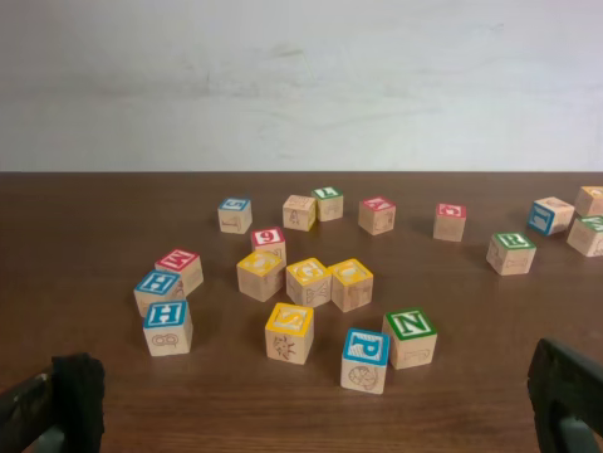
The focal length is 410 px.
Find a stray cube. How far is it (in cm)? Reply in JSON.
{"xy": [366, 354], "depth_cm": 27.8}
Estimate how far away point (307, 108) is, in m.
0.58
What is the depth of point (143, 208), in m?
0.53
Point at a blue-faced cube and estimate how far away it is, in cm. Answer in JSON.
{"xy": [167, 320], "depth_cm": 30.6}
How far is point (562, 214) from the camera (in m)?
0.45
